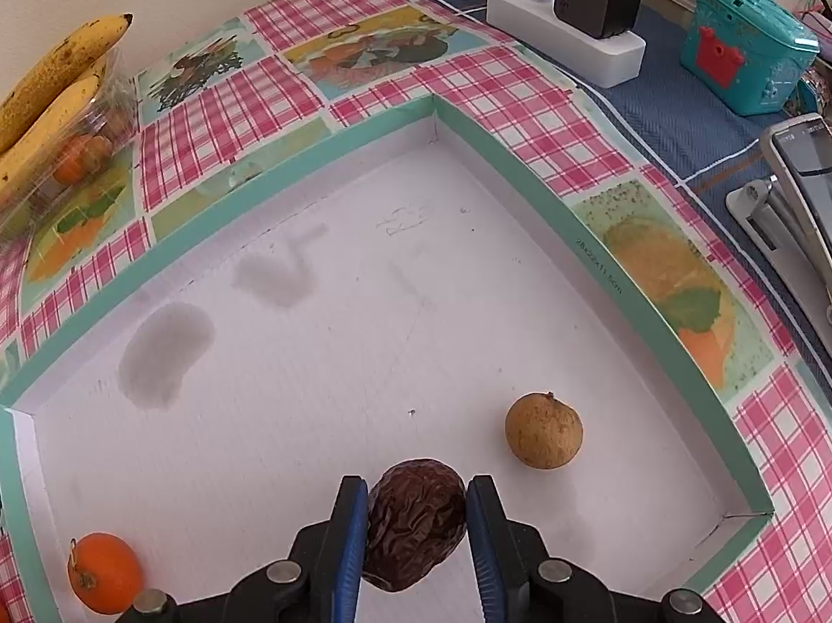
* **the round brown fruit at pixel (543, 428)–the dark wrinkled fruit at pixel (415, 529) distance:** 5.3 centimeters
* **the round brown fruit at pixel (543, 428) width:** 2.7 centimeters
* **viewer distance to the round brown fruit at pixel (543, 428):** 13.5 centimeters
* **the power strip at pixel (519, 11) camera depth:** 21.5 centimeters
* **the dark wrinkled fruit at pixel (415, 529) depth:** 11.2 centimeters
